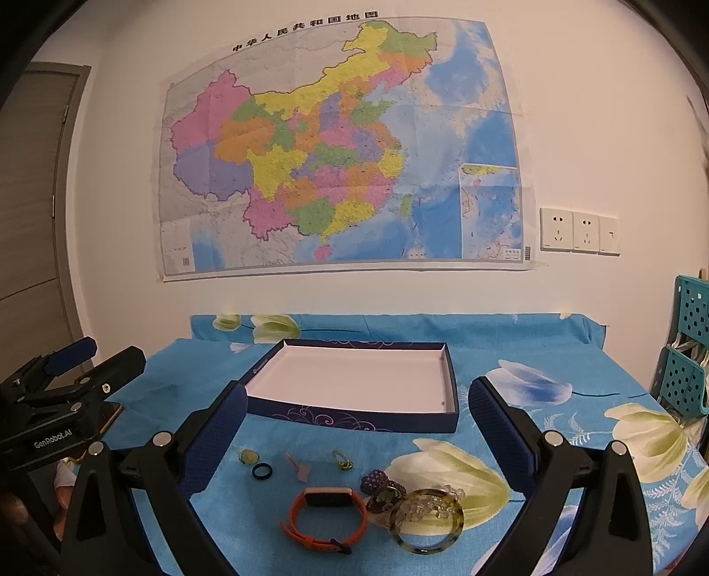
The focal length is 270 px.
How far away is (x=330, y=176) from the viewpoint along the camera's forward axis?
1.618 ft

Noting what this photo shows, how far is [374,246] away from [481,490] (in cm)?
44.8

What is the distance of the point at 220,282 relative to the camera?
0.612 metres

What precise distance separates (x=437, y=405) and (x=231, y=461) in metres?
0.264

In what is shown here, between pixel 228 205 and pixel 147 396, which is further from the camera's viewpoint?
pixel 228 205

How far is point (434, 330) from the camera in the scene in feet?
1.713

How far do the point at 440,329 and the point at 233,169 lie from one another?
578mm

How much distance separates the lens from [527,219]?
0.448 m

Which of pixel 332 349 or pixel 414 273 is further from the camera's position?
pixel 414 273

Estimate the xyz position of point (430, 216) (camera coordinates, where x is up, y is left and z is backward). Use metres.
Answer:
(0.173, -0.142, -0.487)

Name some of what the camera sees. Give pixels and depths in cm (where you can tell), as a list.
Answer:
- small green-stoned ring (248, 457)
- orange strap watch (329, 516): 18.6 cm
- mottled green bangle (426, 527)
- large colored map (341, 151): 47.4 cm

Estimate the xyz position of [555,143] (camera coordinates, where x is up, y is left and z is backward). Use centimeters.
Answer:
(34.9, -42.5, -38.2)

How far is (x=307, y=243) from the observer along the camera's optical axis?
1.788 ft

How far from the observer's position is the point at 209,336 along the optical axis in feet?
2.032

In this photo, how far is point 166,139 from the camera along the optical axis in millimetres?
525

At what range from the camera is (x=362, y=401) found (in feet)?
1.159

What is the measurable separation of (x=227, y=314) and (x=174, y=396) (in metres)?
0.303

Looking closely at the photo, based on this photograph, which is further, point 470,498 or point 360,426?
point 360,426
